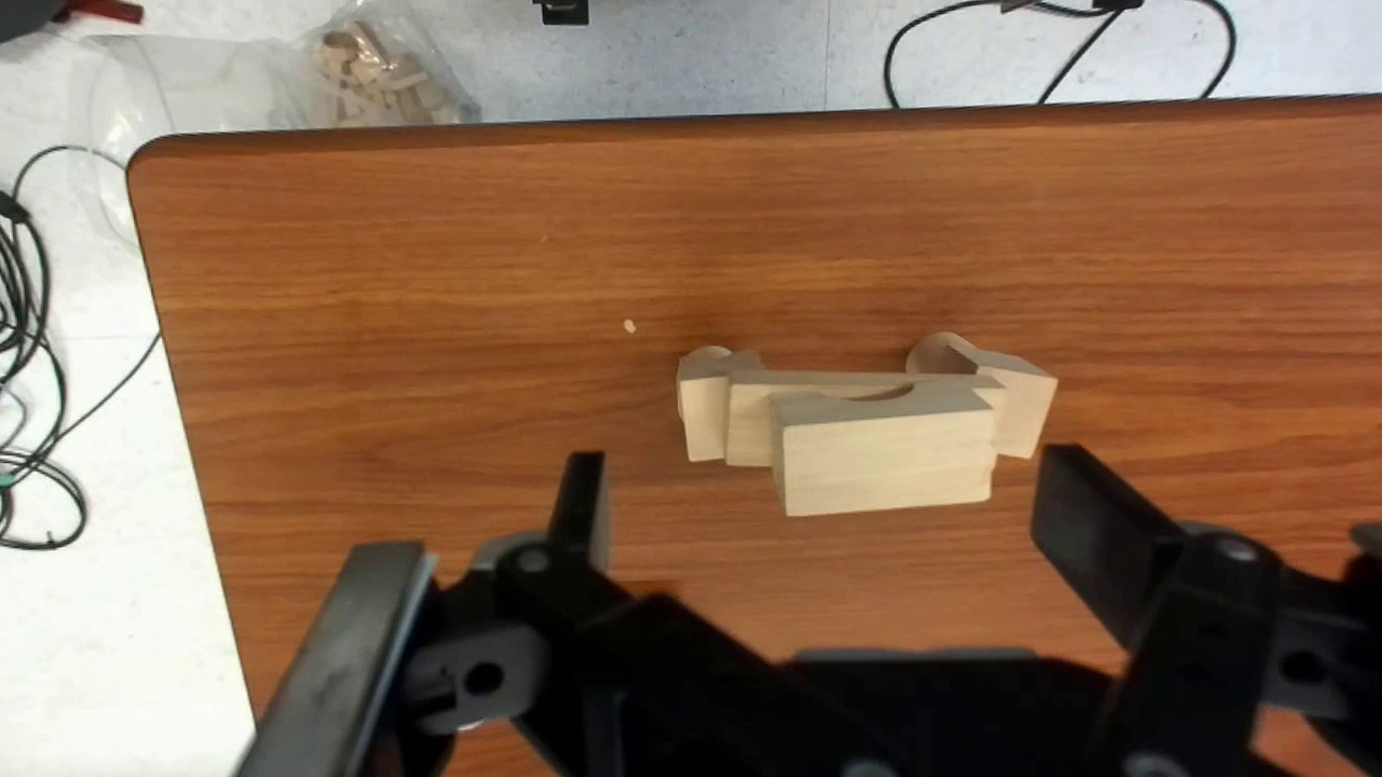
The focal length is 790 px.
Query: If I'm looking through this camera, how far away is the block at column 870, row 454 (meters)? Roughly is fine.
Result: 0.26 meters
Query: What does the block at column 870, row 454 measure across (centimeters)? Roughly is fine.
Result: 4 centimeters
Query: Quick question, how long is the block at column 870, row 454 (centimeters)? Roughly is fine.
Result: 7 centimeters
